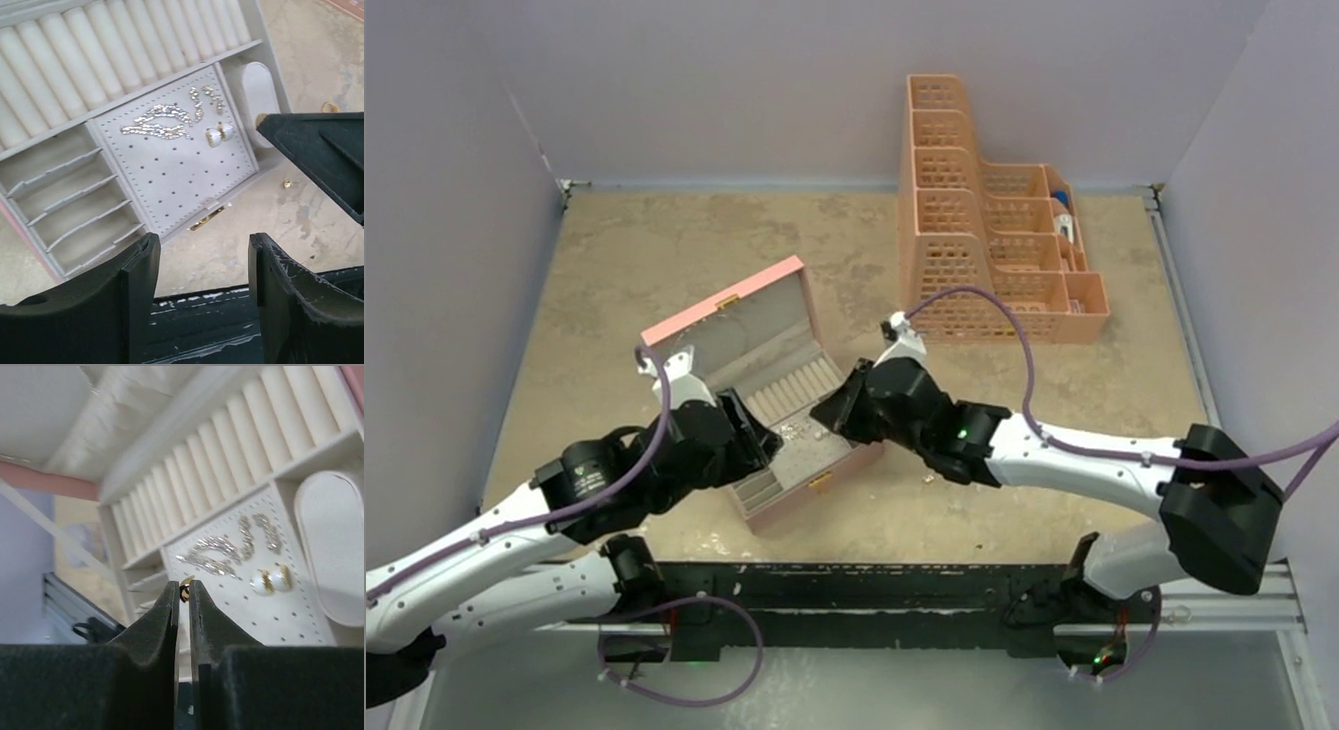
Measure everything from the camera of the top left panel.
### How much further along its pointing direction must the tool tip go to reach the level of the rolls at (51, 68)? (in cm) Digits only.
10

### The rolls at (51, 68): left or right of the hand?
left

